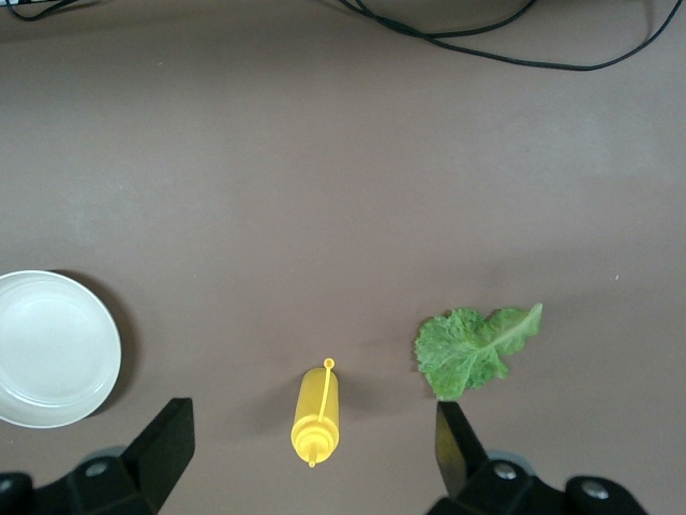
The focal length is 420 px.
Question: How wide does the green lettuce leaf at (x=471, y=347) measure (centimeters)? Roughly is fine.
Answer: The green lettuce leaf at (x=471, y=347): about 10 cm.

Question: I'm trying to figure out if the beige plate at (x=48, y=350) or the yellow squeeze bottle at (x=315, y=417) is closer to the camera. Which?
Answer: The yellow squeeze bottle is closer.

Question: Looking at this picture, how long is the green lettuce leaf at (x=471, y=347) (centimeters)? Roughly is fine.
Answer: close to 17 cm

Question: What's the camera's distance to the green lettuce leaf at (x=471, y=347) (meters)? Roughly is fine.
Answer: 0.53 m, roughly.

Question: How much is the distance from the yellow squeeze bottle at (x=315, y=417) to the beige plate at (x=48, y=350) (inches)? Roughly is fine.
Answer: approx 14 in

